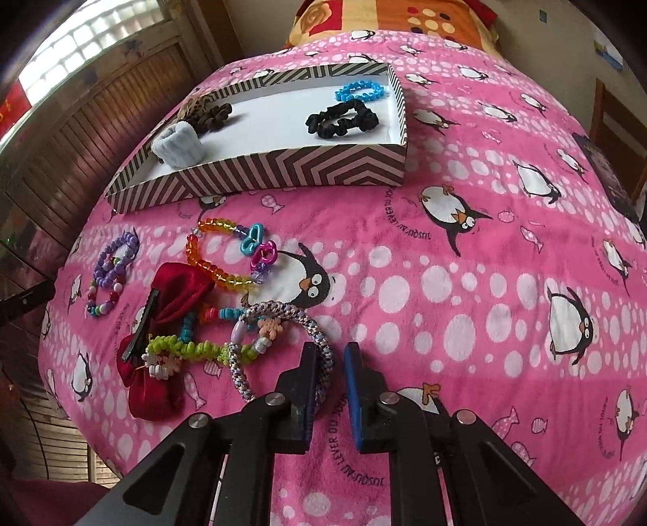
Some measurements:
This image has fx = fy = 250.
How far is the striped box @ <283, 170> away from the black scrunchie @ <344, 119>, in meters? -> 0.084 m.
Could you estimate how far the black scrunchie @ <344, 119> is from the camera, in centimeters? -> 18.5 cm.
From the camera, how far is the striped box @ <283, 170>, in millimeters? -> 162 mm.
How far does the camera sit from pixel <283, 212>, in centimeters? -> 17.1 cm.
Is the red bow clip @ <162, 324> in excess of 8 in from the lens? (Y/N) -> N.
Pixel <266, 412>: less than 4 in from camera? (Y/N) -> Y.
